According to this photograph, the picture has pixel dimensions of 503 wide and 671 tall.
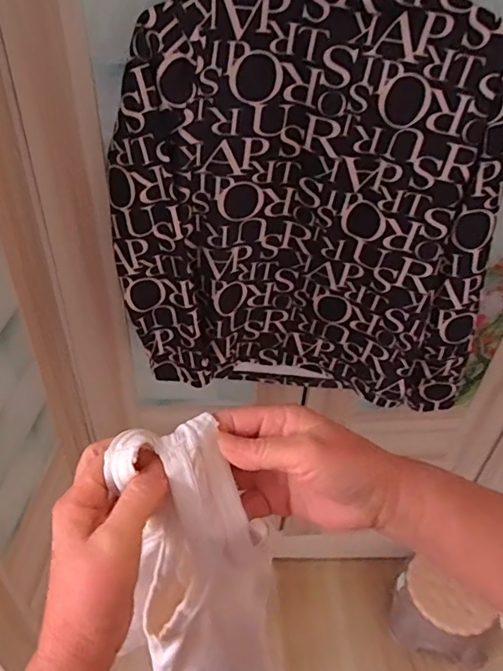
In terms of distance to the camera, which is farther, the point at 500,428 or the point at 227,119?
the point at 500,428

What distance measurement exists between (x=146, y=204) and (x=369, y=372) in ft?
1.36

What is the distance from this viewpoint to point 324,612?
49.03 inches

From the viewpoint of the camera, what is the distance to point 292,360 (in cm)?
84.3

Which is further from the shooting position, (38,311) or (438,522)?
(38,311)

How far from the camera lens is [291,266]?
73.3cm

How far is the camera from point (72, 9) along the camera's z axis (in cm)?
52.3

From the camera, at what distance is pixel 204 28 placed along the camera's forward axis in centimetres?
50.8

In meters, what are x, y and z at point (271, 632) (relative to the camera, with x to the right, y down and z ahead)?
(0.039, 0.652, 1.168)

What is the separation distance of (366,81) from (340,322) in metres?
0.33

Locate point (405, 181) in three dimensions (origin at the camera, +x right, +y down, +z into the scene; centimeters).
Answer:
(17.5, -17.8, 61.1)

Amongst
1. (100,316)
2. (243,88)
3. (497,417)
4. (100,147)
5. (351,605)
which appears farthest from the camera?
(351,605)

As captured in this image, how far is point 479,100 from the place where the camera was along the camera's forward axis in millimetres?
560

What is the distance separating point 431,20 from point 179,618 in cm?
57.2

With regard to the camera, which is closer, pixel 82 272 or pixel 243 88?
pixel 243 88

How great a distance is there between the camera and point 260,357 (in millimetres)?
837

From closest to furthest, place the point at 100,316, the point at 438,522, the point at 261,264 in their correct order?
the point at 438,522, the point at 261,264, the point at 100,316

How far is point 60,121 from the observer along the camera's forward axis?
0.60 meters

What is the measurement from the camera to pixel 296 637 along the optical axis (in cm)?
119.9

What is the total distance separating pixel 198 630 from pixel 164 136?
1.566 ft

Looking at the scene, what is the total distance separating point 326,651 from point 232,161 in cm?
109.8

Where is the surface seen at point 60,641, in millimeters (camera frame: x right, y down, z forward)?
(-95, 151, 254)

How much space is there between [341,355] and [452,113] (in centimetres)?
36.8
